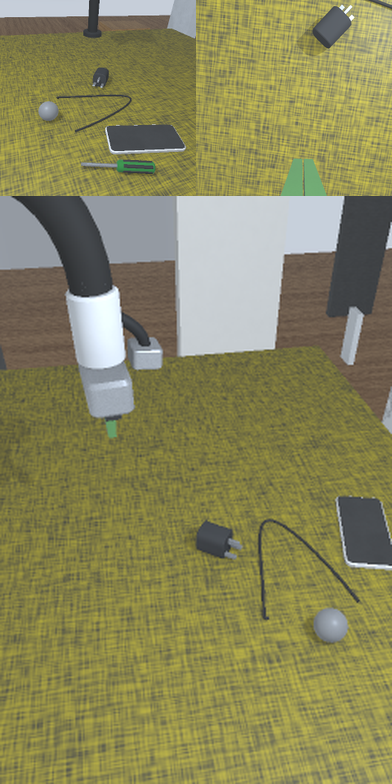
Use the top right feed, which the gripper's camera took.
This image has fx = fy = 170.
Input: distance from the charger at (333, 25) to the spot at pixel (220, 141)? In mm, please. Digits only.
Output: 275
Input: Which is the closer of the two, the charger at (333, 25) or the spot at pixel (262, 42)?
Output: charger at (333, 25)
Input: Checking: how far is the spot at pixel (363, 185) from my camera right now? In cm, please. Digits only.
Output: 31.3
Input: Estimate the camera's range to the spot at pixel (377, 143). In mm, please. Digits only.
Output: 303
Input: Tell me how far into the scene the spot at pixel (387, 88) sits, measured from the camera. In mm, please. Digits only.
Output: 291
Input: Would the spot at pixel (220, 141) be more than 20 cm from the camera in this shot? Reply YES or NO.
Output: YES
